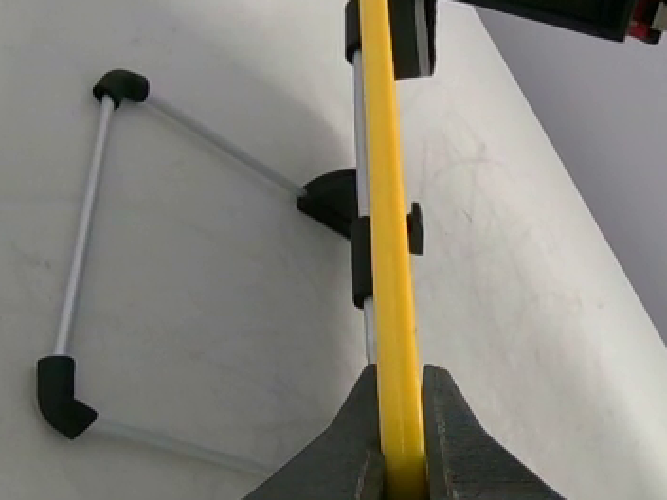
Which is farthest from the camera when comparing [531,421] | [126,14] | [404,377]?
[531,421]

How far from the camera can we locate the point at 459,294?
46.6 cm

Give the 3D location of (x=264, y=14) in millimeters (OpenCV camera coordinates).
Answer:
(-39, -137, 449)

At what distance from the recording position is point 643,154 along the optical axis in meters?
0.771

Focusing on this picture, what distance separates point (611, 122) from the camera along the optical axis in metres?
0.781

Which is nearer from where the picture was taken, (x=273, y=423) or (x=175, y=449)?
(x=175, y=449)

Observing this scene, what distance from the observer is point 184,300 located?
0.988ft

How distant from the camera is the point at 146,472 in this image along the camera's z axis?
9.91 inches

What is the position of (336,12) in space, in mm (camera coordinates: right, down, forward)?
(3, -162, 522)

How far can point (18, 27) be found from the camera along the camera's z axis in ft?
1.003

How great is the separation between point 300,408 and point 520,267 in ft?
0.956

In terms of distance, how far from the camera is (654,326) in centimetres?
80.7

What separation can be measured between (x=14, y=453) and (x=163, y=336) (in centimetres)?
7.3

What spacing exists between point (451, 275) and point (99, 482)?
283mm

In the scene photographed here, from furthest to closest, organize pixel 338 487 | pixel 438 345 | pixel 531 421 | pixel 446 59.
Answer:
pixel 446 59 → pixel 531 421 → pixel 438 345 → pixel 338 487

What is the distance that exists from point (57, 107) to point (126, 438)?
0.132 meters

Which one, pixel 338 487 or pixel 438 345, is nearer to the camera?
pixel 338 487

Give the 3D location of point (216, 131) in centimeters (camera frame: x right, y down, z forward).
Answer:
(-5.4, -5.6, 36.5)

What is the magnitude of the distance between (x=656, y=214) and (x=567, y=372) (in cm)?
32.9

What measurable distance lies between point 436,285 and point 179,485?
232 mm

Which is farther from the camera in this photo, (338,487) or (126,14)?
(126,14)

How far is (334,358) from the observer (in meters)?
0.350

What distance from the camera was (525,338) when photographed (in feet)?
1.664
